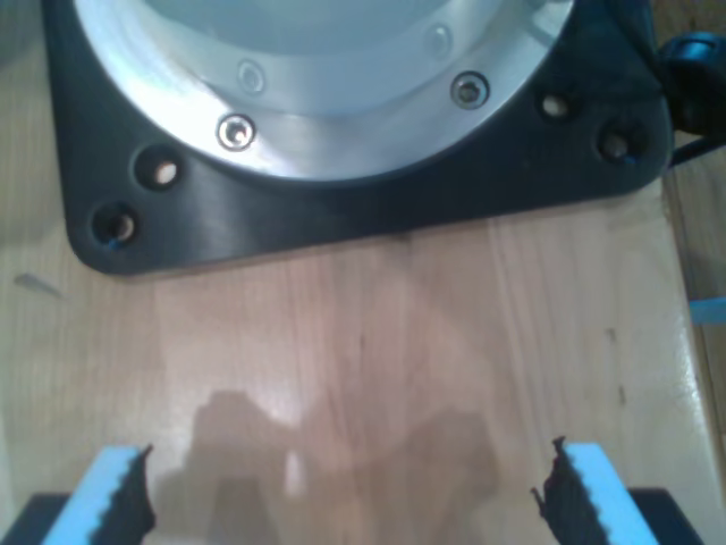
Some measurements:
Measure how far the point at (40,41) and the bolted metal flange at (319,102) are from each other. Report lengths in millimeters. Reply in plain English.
The direct distance between the point at (40,41) and the bolted metal flange at (319,102) works out to 100 mm.

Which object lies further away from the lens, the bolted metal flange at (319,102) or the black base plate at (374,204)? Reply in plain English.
Looking at the bolted metal flange at (319,102) and the black base plate at (374,204), the one further back is the black base plate.

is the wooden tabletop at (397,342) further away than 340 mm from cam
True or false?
false

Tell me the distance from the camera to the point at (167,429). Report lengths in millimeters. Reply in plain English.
The camera's distance to the point at (167,429) comes out to 172 mm.

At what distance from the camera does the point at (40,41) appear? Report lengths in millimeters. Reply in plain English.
From the lens, the point at (40,41) is about 182 mm away.

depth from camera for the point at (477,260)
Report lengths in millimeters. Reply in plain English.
The point at (477,260) is at a depth of 170 mm.

